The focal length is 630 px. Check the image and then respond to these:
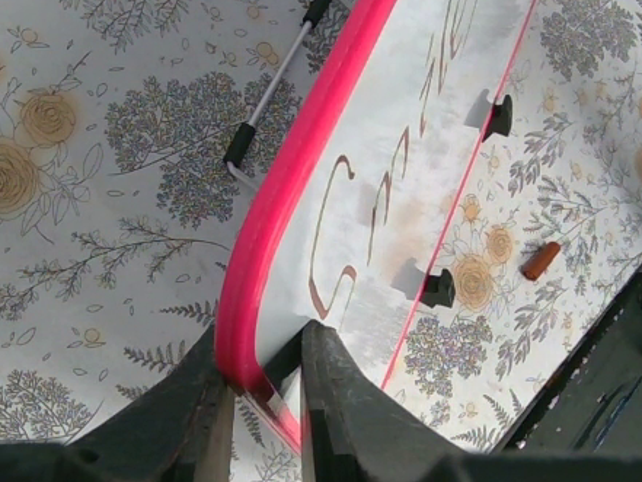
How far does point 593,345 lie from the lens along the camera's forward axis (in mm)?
536

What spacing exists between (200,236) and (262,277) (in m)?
0.26

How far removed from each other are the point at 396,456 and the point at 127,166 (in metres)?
0.30

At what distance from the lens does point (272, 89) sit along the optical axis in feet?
1.28

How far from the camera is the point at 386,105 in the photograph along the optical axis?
14.8 centimetres

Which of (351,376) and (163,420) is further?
(351,376)

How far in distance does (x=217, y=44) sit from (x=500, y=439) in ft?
1.12

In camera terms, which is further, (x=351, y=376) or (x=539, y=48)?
(x=539, y=48)

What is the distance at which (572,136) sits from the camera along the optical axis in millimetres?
553

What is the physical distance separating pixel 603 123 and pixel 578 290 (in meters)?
0.16

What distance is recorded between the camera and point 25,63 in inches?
12.37

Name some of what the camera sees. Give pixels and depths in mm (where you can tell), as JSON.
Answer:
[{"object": "whiteboard", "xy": [434, 95]}, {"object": "flowery cloth", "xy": [26, 270], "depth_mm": 304}]

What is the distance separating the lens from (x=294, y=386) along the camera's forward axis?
132mm

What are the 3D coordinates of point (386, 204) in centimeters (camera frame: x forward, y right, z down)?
(18.9, 1.9, -1.1)

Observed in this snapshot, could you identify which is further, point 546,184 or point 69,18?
point 546,184

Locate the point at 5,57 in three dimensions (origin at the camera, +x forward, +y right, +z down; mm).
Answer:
(309, -160, -93)

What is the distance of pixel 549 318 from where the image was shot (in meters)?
0.51

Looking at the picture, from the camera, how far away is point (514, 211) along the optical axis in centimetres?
50.2
